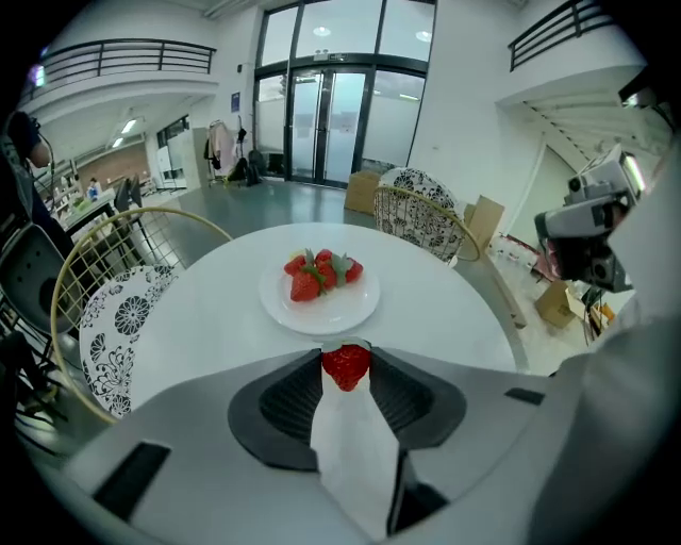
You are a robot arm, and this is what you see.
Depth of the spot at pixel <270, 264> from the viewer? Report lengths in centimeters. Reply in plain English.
In camera coordinates, the spot at pixel <270, 264> has a depth of 22.8 centimeters.
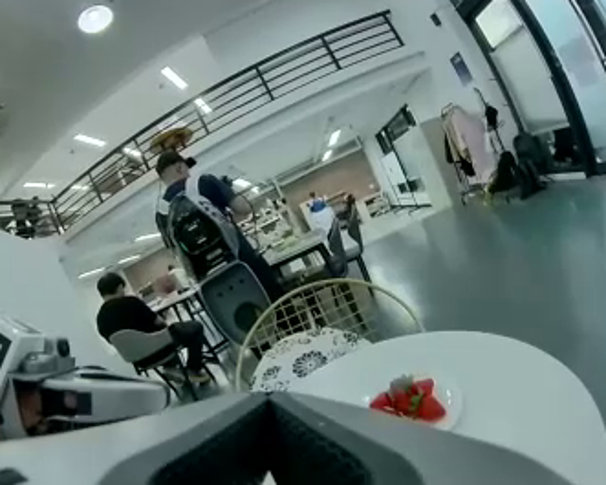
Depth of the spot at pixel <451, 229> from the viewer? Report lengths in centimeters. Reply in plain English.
In camera coordinates, the spot at pixel <451, 229> has a depth of 359.6 centimeters.
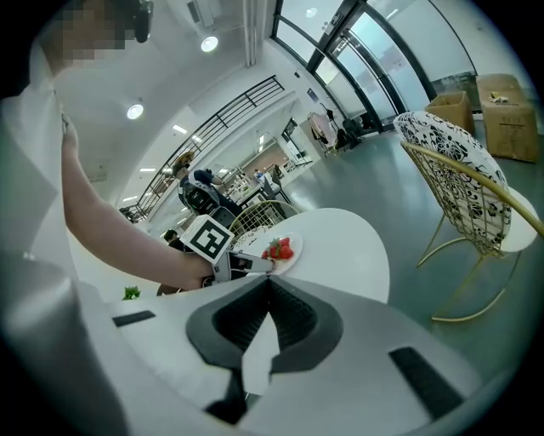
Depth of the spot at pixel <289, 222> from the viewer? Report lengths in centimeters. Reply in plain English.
In camera coordinates, the spot at pixel <289, 222> has a depth of 47.5 centimeters.
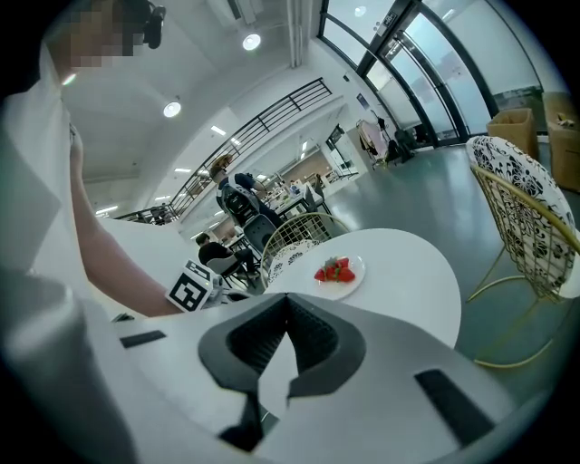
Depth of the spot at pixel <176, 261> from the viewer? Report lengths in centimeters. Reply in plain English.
In camera coordinates, the spot at pixel <176, 261> has a depth of 270.8 centimeters.
